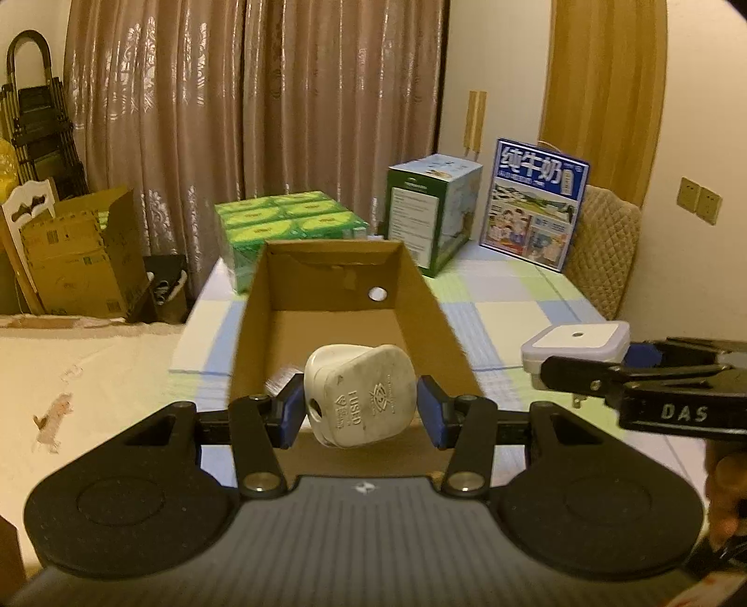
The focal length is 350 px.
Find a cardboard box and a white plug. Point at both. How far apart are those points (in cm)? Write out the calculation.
Cardboard box: pixel (430, 327), depth ~ 41.1 cm
White plug: pixel (358, 395), depth ~ 13.4 cm
Gap in the image plane ~ 8.1 cm
Depth gap = 41.1 - 13.4 = 27.7 cm
Total distance = sqrt(gap in the image plane**2 + depth gap**2) = sqrt(8.1**2 + 27.7**2) = 28.9 cm
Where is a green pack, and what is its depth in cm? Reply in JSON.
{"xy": [290, 222], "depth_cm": 64.4}
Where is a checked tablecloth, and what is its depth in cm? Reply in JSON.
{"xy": [504, 308], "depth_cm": 62.3}
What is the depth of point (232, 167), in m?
1.442
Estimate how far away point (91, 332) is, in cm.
84.5
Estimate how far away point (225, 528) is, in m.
0.046
